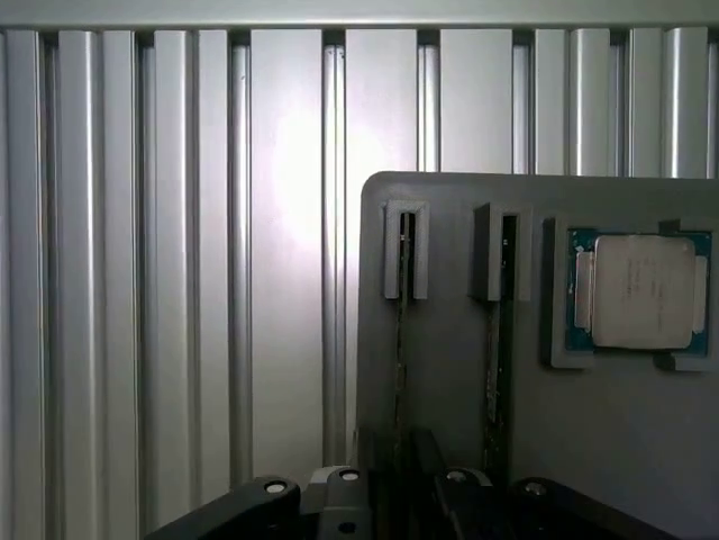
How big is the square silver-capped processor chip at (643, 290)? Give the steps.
True span ≈ 4.3 cm
Edge pixels: (642, 349), (645, 235)
Span in the image = √((645 − 642)² + (349 − 235)²) = 114 px
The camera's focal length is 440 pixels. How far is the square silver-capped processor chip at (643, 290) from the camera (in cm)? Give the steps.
Depth = focal length × true span / span in the image = 440 × 4.3 / 114 = 16.6 cm
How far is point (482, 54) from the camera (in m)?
0.18
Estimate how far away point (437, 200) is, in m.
0.18
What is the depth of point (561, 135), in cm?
18.4
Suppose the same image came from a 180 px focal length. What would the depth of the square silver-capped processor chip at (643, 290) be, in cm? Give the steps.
Depth = focal length × true span / span in the image = 180 × 4.3 / 114 = 6.8 cm
